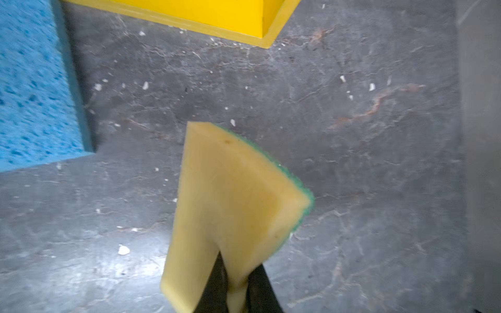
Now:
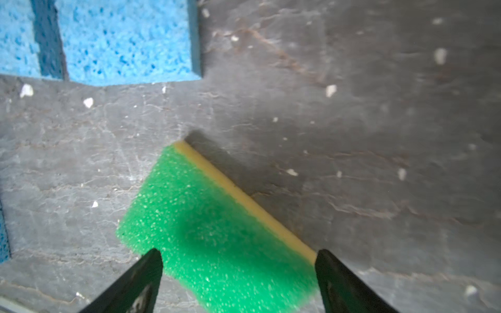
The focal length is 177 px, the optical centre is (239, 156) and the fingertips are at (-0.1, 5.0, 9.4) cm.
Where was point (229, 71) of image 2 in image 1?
[116, 145]
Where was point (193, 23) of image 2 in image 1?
[82, 120]
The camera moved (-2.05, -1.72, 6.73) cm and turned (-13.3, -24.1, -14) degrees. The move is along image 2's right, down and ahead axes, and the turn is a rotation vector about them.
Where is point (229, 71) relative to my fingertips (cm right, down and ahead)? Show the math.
Match in image 1: (116, 145)
Lens distortion: small, but non-square pixels can throw off triangulation
Depth by eye ≈ 10.3 cm
Right of the camera ≈ -0.6 cm
Down from the camera ≈ -4.7 cm
Offset = (right, down, depth) - fingertips = (-0.6, -4.7, 10.3) - (-0.1, 5.0, 9.4) = (-0.5, -9.7, 0.9) cm
Would the fingertips close on that exact spot? no
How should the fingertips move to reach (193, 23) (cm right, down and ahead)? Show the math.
Match in image 1: (82, 120)
Lens distortion: small, but non-square pixels can throw off triangulation
Depth by eye ≈ 9.3 cm
Right of the camera ≈ -2.4 cm
Down from the camera ≈ -6.6 cm
Offset = (right, down, depth) - fingertips = (-2.4, -6.6, 9.3) - (-0.1, 5.0, 9.4) = (-2.3, -11.6, -0.1) cm
Would the fingertips close on that exact spot? no
